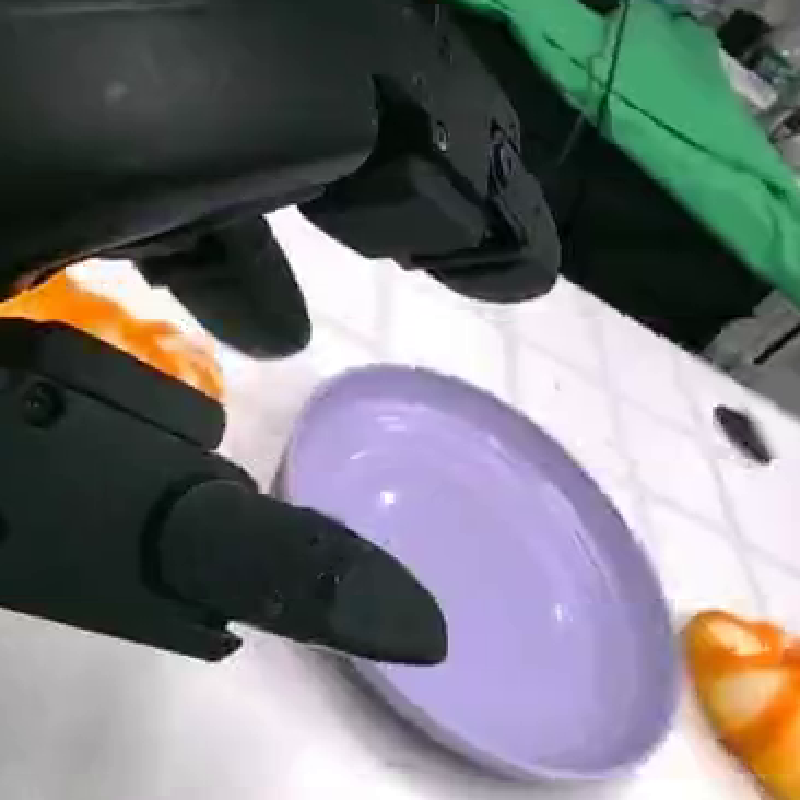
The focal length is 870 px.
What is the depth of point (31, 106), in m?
0.059
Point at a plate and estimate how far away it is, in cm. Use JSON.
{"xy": [551, 685], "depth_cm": 35.5}
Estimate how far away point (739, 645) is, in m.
0.408
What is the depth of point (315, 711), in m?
0.287
